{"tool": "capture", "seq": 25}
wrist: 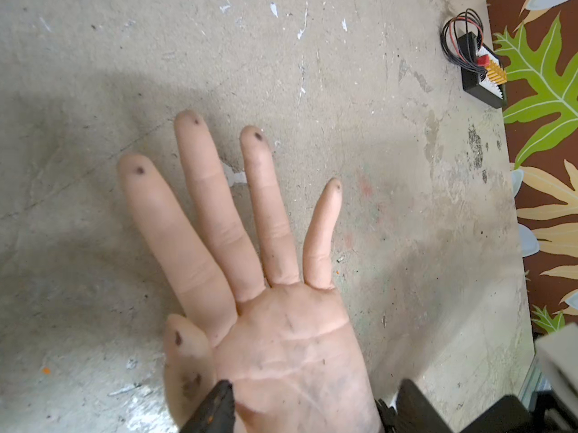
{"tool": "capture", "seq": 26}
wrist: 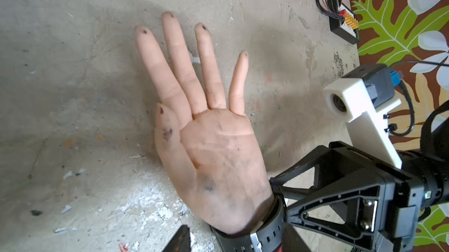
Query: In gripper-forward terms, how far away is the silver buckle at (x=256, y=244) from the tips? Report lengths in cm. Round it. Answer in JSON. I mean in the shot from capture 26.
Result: {"answer_cm": 3}
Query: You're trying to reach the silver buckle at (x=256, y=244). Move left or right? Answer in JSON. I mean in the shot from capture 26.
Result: {"answer": "right"}
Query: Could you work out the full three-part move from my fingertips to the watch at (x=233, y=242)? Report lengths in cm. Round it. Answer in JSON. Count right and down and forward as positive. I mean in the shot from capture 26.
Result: {"right_cm": 0, "down_cm": 6, "forward_cm": 3}
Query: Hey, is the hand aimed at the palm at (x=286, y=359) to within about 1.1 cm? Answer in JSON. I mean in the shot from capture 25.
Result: {"answer": false}
